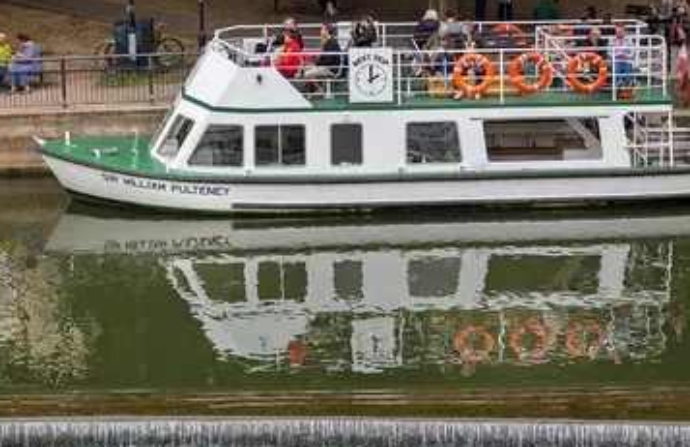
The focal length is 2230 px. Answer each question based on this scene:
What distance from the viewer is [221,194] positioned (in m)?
40.4

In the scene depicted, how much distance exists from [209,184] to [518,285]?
22.9ft

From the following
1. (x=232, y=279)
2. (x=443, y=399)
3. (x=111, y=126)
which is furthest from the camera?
(x=111, y=126)

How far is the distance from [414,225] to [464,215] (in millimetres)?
1059

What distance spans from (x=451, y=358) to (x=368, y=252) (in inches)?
268

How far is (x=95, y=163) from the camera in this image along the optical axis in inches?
1600

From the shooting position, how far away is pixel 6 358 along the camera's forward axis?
3201 centimetres

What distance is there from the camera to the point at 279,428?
28071 millimetres

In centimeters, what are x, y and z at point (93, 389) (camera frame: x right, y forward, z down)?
(-342, 3031, 227)

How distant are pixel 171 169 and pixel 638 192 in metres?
8.57

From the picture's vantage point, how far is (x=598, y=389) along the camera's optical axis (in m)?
29.7

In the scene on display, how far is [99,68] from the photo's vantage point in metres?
45.5

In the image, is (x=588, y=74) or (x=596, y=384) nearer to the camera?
(x=596, y=384)

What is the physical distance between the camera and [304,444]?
2801 centimetres

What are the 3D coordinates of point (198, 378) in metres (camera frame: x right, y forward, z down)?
(-2.05, 31.09, 2.16)

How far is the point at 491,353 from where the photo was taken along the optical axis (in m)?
32.0

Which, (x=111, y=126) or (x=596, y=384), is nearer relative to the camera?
(x=596, y=384)

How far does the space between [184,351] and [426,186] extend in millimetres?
9109

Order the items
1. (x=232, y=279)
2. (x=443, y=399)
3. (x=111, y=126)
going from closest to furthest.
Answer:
1. (x=443, y=399)
2. (x=232, y=279)
3. (x=111, y=126)

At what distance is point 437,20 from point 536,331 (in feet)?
45.2

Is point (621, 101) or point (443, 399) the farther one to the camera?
point (621, 101)

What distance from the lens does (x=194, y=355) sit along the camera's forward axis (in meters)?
32.4

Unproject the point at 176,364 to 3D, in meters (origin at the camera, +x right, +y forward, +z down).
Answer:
(-2.41, 31.83, 2.02)
